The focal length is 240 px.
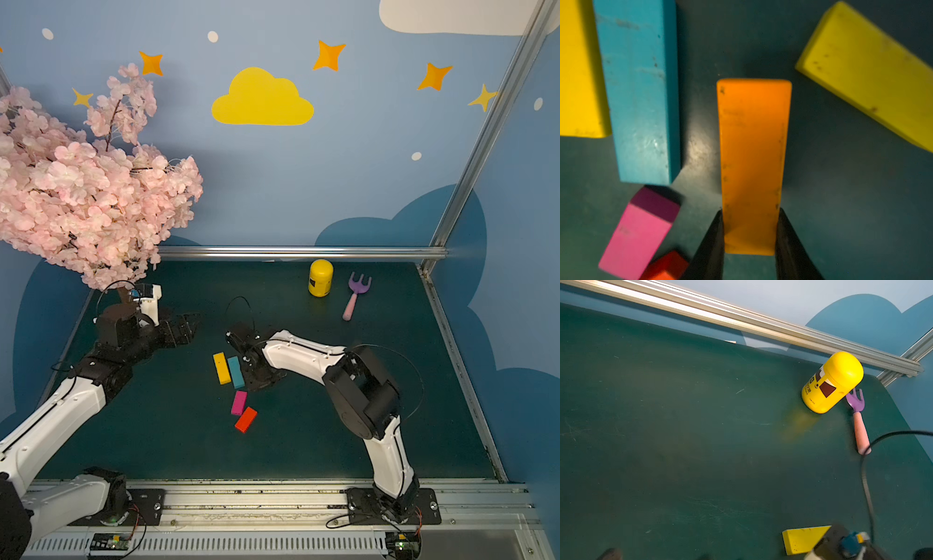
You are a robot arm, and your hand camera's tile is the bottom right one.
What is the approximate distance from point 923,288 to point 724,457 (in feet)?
1.81

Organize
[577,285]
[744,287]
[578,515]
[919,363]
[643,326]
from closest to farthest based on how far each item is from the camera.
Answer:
[578,515] < [577,285] < [643,326] < [744,287] < [919,363]

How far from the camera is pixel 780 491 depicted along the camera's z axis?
365 mm

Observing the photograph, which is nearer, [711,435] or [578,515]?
[578,515]

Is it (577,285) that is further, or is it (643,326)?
(643,326)

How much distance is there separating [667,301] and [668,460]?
23.0cm

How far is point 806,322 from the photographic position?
52.3 centimetres

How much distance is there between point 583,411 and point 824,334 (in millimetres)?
456

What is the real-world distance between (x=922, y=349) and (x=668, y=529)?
2.393 feet

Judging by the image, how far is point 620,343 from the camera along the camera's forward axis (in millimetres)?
365

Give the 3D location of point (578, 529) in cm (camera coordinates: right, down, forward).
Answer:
(-16.5, 10.0, 23.9)

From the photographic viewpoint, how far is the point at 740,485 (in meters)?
0.34

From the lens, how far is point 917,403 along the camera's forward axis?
26.26 inches

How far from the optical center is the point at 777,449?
404mm

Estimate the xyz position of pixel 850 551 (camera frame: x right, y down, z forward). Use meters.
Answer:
(0.093, 0.110, 0.223)

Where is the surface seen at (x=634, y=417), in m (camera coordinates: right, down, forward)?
(-0.150, -0.003, 0.318)

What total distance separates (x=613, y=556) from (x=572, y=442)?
0.766 feet

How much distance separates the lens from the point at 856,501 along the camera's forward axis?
428 millimetres

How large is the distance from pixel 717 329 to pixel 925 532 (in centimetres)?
54.2

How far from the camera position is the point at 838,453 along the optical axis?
0.47 meters

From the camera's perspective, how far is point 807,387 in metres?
0.48

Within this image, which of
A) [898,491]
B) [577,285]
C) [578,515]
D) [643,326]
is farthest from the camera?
[898,491]

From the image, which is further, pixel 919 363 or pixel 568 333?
pixel 919 363
